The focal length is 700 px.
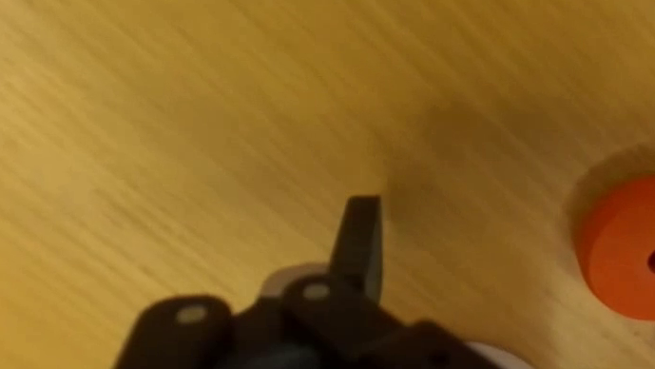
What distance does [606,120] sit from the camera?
0.491 ft

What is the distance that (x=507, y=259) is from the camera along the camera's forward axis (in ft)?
0.559

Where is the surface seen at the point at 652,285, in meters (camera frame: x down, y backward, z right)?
(0.024, -0.156, 0.076)

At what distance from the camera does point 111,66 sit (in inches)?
6.39

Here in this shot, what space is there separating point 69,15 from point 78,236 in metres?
0.056

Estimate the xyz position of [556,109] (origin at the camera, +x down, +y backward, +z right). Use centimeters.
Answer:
(-1.7, -15.0, 5.1)

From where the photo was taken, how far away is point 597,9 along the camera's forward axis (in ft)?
0.455

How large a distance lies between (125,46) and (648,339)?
146 millimetres

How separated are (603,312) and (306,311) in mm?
96

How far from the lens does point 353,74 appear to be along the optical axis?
6.07 inches

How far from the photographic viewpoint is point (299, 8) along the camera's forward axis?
0.490 ft

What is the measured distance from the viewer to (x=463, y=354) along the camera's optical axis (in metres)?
0.093

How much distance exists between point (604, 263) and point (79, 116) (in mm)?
125

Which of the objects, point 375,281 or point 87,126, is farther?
point 87,126

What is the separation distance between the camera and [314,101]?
15.9 cm

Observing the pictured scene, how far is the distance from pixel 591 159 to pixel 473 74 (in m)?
0.035

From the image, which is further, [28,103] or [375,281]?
[28,103]

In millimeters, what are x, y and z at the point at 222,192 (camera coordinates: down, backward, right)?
(2, -173, -24)

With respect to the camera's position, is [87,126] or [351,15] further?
[87,126]

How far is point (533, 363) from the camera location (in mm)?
184

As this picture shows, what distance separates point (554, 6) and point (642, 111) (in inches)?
1.26
